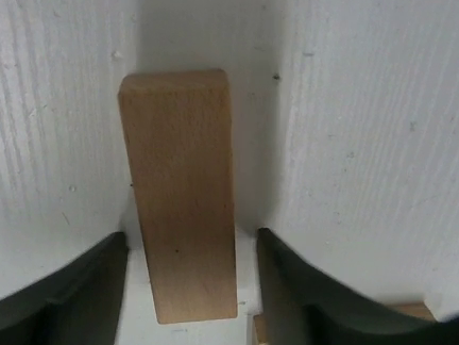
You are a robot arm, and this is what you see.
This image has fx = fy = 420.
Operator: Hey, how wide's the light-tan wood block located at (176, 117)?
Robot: Approximately 0.029 meters.
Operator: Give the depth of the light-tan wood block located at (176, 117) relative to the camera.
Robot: Approximately 0.113 meters.
